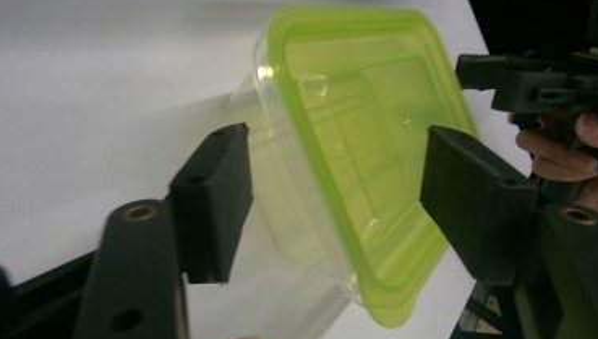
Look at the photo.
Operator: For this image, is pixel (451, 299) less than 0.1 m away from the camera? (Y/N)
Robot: N
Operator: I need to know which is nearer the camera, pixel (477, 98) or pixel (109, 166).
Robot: pixel (109, 166)
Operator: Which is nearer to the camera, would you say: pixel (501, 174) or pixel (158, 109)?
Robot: pixel (501, 174)
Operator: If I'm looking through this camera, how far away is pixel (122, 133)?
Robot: 0.115 m
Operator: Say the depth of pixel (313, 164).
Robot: 0.110 m
